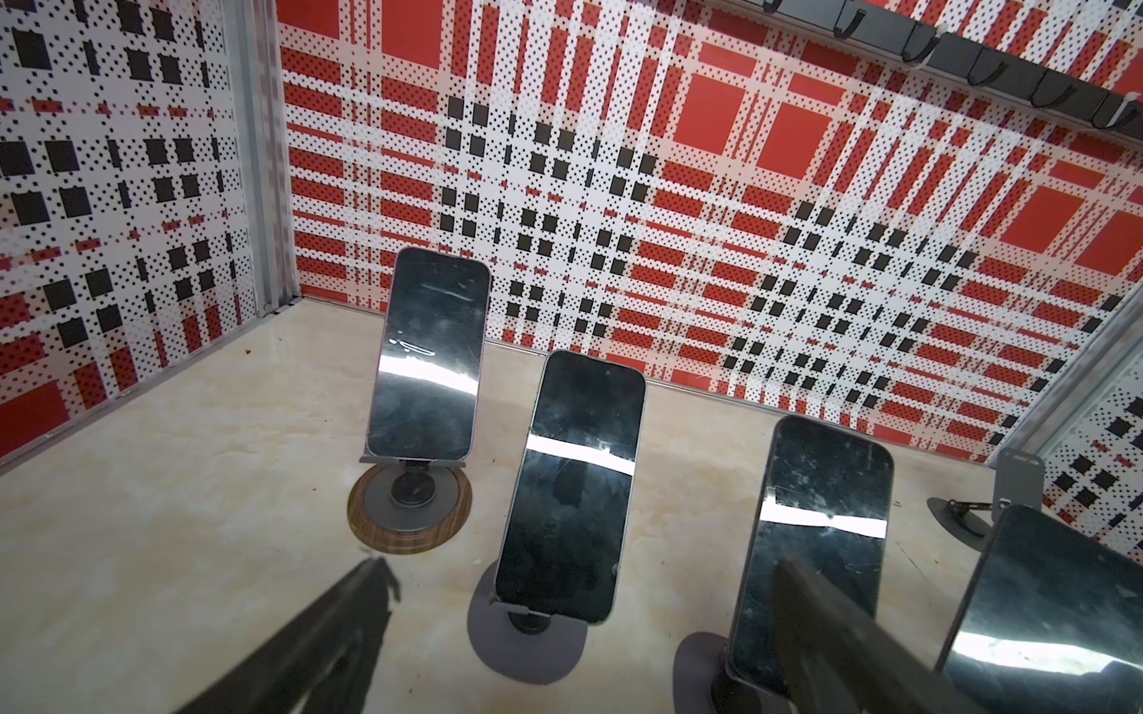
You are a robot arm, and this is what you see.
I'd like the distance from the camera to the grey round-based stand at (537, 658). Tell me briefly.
25.9 centimeters from the camera.
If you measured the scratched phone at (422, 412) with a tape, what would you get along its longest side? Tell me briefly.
About 14.5 centimeters, I think.
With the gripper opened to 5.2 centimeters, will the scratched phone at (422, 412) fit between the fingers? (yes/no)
No.
